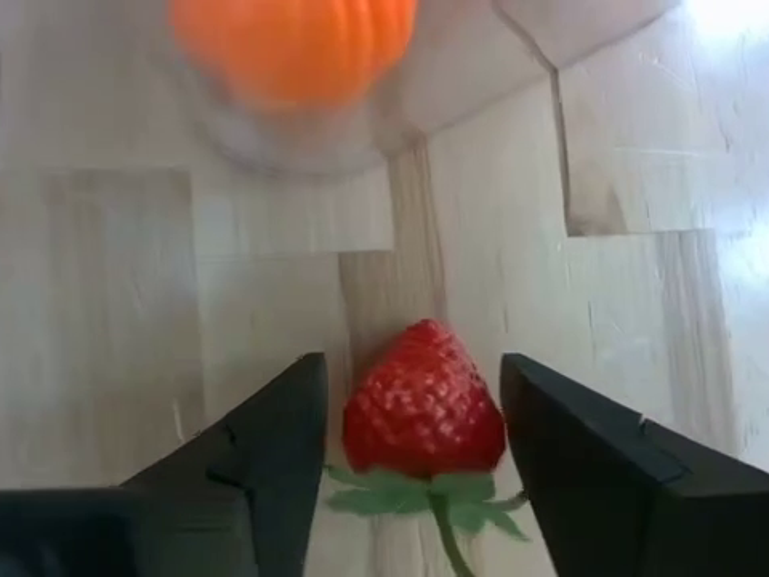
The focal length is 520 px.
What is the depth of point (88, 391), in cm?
10.4
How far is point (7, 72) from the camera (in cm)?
10.5
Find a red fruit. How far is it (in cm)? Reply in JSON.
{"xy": [423, 422], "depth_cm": 9.2}
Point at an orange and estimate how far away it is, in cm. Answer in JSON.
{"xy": [300, 53], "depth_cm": 8.4}
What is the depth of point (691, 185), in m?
0.14
